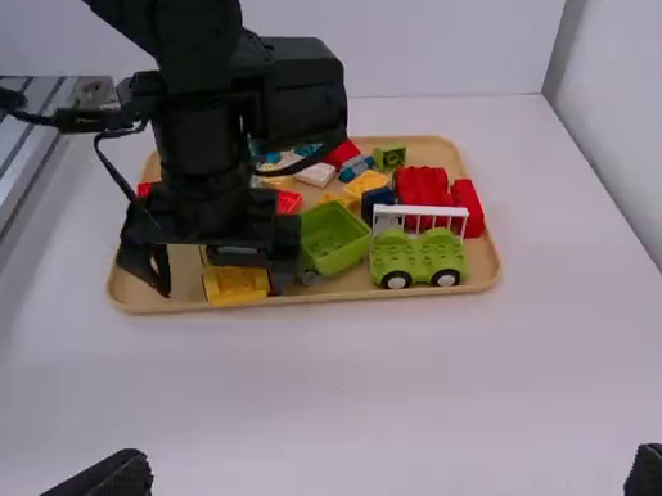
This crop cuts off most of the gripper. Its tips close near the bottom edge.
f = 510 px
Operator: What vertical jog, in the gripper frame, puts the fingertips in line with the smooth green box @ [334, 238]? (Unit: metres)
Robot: 0.098 down
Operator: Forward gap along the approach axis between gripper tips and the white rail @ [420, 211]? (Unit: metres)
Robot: 0.423
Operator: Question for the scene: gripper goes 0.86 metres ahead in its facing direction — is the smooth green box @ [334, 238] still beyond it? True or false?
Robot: false
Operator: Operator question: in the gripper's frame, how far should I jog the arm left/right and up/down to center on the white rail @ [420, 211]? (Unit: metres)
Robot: 0.029 right, 0.077 down
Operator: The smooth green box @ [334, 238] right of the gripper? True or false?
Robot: false
